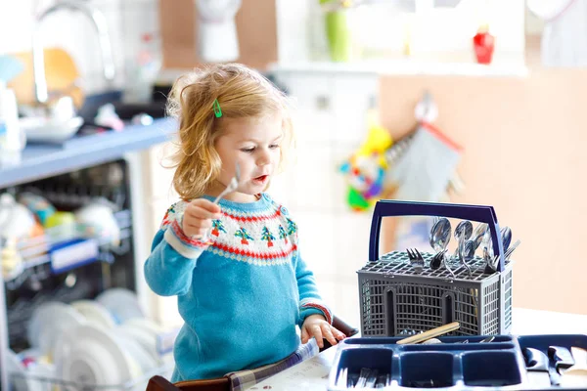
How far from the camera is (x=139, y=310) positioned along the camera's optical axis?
290 cm

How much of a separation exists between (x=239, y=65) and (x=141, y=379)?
126 centimetres

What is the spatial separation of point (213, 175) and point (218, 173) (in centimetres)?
1

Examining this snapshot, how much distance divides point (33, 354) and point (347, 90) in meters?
1.49

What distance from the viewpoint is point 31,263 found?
2.69 m

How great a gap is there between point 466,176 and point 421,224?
239 millimetres

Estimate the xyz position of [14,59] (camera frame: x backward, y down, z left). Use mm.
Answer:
(-2854, -448, 916)

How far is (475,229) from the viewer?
139 centimetres

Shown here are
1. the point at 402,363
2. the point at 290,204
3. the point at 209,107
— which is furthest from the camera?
the point at 290,204

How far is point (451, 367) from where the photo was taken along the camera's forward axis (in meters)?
1.16

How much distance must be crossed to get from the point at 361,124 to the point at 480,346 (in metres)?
2.18

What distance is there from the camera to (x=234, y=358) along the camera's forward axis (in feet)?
4.69

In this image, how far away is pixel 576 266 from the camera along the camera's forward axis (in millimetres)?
2941

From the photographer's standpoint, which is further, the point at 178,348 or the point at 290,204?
the point at 290,204

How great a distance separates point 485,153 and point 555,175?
0.84 feet

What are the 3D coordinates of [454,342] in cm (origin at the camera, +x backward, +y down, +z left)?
(-125, 21, -23)

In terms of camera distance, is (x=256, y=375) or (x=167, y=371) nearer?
(x=256, y=375)

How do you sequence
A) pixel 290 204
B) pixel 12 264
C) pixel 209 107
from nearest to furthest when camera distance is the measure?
1. pixel 209 107
2. pixel 12 264
3. pixel 290 204

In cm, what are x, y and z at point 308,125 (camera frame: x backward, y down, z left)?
(-344, -28, -6)

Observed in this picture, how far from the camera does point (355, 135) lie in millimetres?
3348

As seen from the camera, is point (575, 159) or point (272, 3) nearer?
point (575, 159)

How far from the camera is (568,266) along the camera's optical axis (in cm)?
296

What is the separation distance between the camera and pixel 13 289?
2961mm
